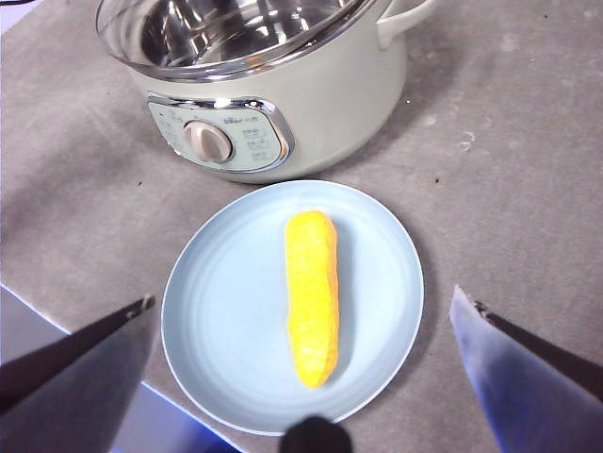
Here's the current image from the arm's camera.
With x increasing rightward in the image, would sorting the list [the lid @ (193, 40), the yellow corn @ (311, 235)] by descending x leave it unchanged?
no
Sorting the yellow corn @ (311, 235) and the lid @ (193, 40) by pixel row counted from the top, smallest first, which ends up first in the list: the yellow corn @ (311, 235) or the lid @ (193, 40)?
the lid
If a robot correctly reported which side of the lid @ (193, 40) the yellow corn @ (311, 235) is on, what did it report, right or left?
right
